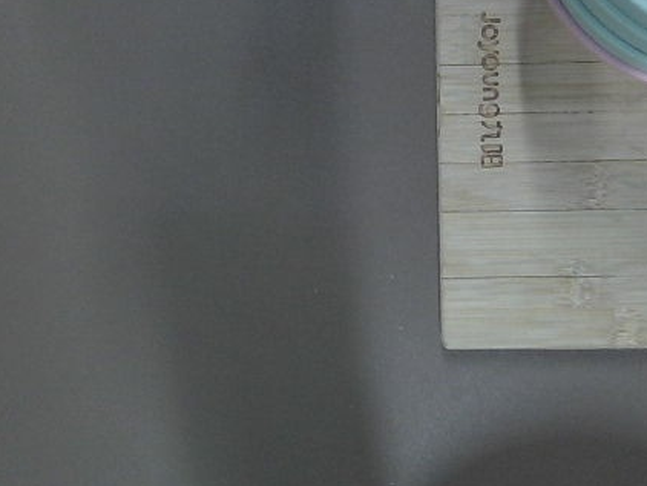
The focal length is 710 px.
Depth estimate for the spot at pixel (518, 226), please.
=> ~12 inches
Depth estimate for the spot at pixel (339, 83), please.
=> ~13 inches
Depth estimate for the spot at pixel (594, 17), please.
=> ~9 inches
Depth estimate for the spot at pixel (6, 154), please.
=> ~14 inches
